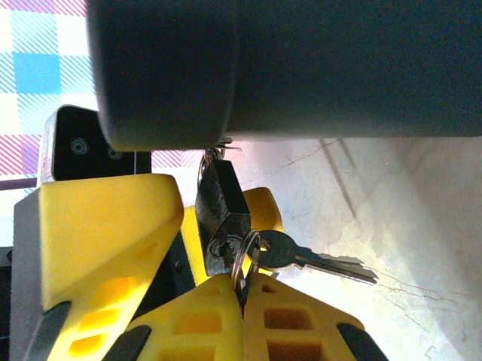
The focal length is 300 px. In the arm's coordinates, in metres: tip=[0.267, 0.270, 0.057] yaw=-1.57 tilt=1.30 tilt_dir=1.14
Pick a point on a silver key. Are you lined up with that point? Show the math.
Silver key: pixel (280, 252)
Going straight down, the gripper lands at: (242, 292)
Error right in the picture ~ -0.004 m
Error up in the picture ~ 0.010 m
Picture right, in the arm's axes = (cos(yaw), sin(yaw)) = (cos(-1.57), sin(-1.57)) = (0.001, -1.000)
Picture up, in the arm's axes = (-sin(yaw), cos(yaw)) = (1.000, 0.001)
Move = error right * picture right + error up * picture up = -0.004 * (0.001, -1.000) + 0.010 * (1.000, 0.001) = (0.010, 0.004) m
New position = tip + move = (0.267, 0.270) + (0.010, 0.004) = (0.277, 0.274) m
Length of the move = sqrt(0.010**2 + 0.004**2) = 0.011 m
Lined up (within 0.02 m)? 0.011 < 0.02, so yes
